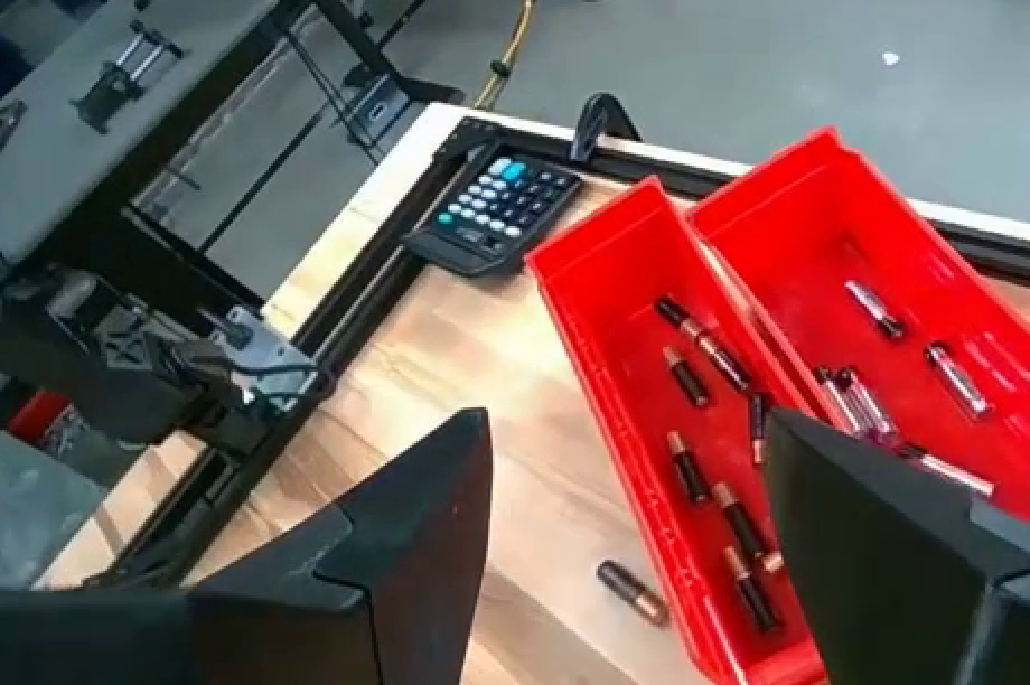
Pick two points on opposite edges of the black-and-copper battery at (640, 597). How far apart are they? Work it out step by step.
Actual size: about 5.2 cm
Edge pixels: (600, 563), (666, 620)
Size in pixels = sqrt((666 - 600)^2 + (620 - 563)^2) = 87 px
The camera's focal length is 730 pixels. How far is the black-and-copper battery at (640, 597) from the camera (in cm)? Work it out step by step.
Distance = focal length * actual size / size in pixels = 730 * 5.2 / 87 = 43.6 cm
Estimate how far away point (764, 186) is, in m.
0.455
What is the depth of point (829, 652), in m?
0.085
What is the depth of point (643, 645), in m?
0.425
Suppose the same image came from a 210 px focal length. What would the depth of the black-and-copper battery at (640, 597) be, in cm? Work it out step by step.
Distance = focal length * actual size / size in pixels = 210 * 5.2 / 87 = 12.6 cm
